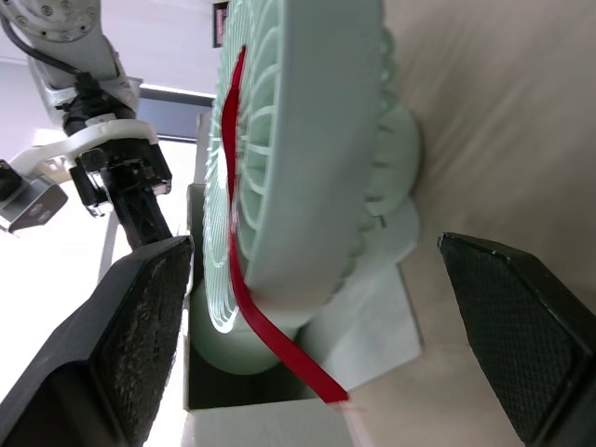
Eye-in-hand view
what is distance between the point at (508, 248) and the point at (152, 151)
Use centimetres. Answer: I'd say 23.8 centimetres.
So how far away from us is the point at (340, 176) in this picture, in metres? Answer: Depth: 0.069 metres.
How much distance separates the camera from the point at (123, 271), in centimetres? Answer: I'd say 7.1 centimetres.
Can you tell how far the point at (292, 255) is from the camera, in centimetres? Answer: About 7.6 centimetres from the camera.
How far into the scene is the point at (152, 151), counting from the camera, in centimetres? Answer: I'd estimate 25.6 centimetres.
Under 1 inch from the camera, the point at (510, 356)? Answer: No.
